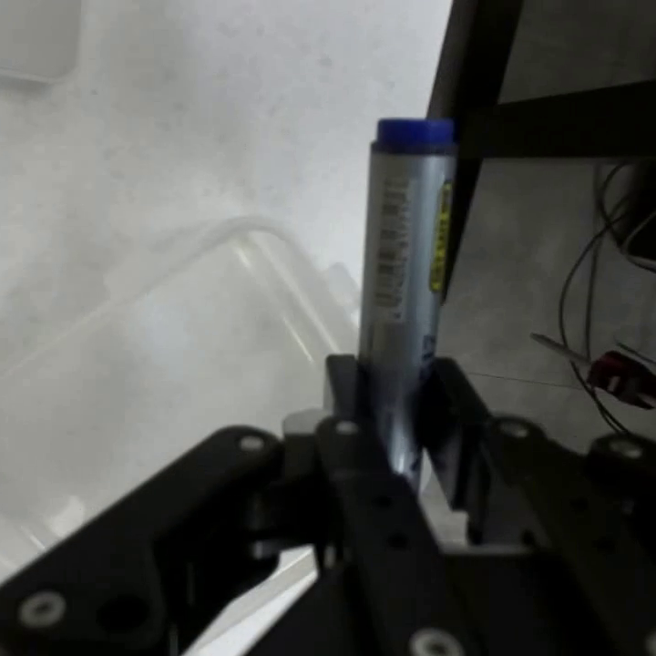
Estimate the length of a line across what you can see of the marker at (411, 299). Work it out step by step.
Real size ~ 1.7 cm
Opposite edges: (362, 296), (439, 302)
Size in the image = sqrt((439 - 362)**2 + (302 - 296)**2) = 77 px
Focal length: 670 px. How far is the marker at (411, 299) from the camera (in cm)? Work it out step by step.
Distance = focal length * real size / size in the image = 670 * 1.7 / 77 = 14.8 cm
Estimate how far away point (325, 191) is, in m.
0.28
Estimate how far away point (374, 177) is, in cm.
14.5
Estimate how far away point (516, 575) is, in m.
0.09
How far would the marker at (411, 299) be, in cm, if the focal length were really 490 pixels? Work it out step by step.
Distance = focal length * real size / size in the image = 490 * 1.7 / 77 = 10.8 cm
